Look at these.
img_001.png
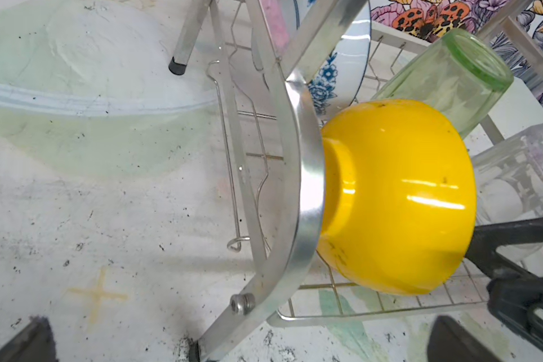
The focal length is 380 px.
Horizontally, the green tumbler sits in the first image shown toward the right.
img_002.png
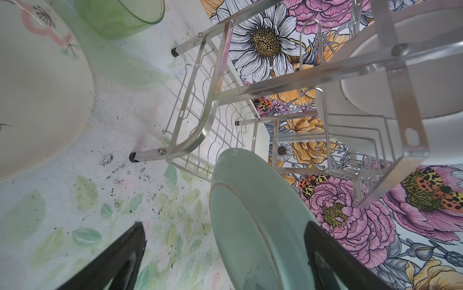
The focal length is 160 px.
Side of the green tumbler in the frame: left.
